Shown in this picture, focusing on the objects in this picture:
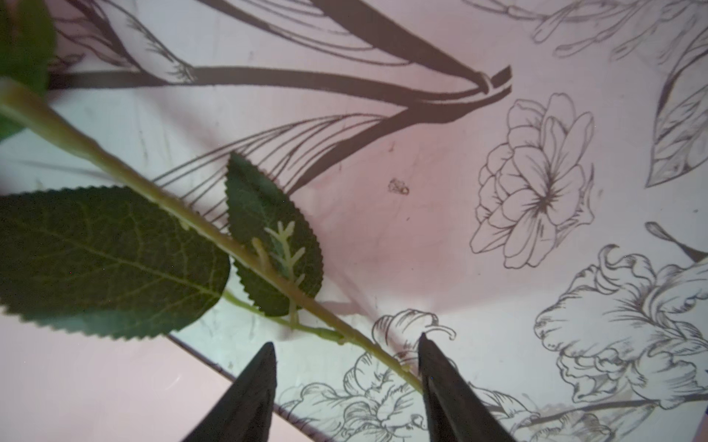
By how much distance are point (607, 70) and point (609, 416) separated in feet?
0.54

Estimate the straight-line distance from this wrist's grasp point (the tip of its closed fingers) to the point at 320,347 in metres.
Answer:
0.02

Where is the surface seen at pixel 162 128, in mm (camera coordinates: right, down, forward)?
(-61, -27, 83)

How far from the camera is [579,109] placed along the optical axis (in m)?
0.10

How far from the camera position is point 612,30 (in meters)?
0.09

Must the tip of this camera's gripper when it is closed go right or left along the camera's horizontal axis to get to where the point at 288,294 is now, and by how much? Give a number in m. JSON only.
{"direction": "left", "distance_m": 0.022}

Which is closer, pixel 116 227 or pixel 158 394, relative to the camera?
pixel 116 227

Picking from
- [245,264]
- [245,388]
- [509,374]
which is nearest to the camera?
[245,388]

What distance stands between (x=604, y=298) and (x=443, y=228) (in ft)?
0.30

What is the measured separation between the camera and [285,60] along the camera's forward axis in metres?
0.08

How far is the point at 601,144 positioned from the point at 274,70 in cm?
13.0

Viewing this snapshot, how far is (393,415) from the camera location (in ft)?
0.39

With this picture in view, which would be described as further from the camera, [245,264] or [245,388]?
[245,264]

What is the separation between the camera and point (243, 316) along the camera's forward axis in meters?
0.10

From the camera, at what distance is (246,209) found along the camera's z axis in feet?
0.29

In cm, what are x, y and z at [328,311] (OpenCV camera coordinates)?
(-0.8, 3.7, 10.3)

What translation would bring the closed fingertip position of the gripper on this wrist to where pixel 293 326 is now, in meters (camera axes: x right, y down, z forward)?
(-0.021, -0.007, 0.009)

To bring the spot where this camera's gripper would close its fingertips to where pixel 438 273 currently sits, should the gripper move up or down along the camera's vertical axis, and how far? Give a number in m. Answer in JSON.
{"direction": "up", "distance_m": 0.027}

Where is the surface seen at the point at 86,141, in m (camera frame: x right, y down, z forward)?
(-0.085, -0.022, 0.080)

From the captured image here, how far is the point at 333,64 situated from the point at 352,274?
0.07 m

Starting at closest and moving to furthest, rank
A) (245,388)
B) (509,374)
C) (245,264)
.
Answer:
(245,388), (245,264), (509,374)

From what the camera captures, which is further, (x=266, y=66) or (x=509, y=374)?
(x=509, y=374)

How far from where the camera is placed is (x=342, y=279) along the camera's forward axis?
10.1 centimetres

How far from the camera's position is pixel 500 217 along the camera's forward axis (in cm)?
10.3

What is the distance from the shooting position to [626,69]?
0.10m

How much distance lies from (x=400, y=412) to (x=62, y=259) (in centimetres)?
14.0

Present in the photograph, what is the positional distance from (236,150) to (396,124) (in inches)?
2.27
